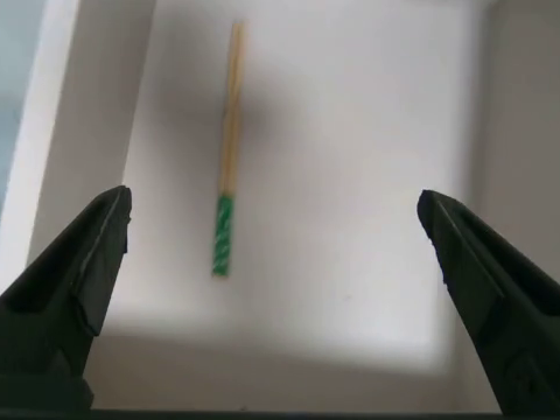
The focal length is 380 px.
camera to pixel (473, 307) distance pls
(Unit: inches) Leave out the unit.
4
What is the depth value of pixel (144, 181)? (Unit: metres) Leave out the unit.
0.33
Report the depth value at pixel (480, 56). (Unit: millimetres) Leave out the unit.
361
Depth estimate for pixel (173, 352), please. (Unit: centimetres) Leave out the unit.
33
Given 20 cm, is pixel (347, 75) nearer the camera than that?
No.
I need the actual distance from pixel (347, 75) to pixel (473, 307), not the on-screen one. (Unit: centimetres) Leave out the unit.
30
